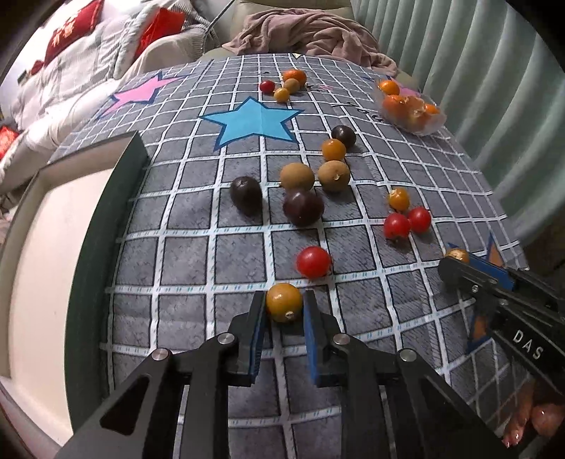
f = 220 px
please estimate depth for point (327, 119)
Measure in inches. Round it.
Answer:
10 in.
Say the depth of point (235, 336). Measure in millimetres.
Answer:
77 mm.
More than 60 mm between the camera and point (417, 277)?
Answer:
Yep.
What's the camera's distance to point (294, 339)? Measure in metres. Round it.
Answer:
0.12 m.
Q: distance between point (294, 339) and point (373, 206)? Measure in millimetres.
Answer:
124 mm.
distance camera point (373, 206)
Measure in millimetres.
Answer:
173 mm.
